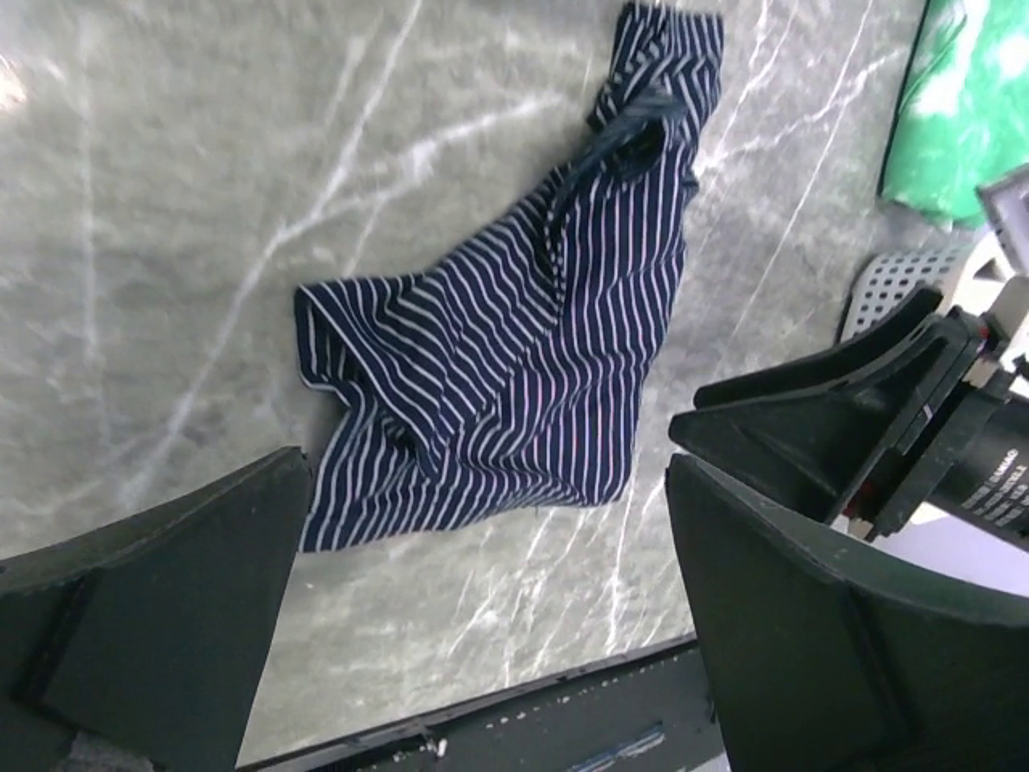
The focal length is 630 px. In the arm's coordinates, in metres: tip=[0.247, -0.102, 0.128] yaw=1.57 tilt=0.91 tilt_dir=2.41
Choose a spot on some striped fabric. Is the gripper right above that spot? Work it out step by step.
Striped fabric: pixel (487, 373)
Spot straight below the gripper: (291, 375)
Gap right in the image ≈ 0.079 m
Gap up in the image ≈ -0.007 m
Image right, in the arm's axes = (cos(yaw), sin(yaw)) = (cos(1.57), sin(1.57)) = (0.001, 1.000)
Image up, in the arm's axes = (-sin(yaw), cos(yaw)) = (-1.000, 0.001)
Move = gap right · image right + gap up · image up = 0.079 · (0.001, 1.000) + (-0.007) · (-1.000, 0.001) = (0.007, 0.079) m
Target = tip + move = (0.247, -0.102) + (0.007, 0.079) = (0.254, -0.023) m
Distance to move = √(0.007² + 0.079²) = 0.079 m
Lined up (within 0.02 m)? 0.079 ≥ 0.02, so no
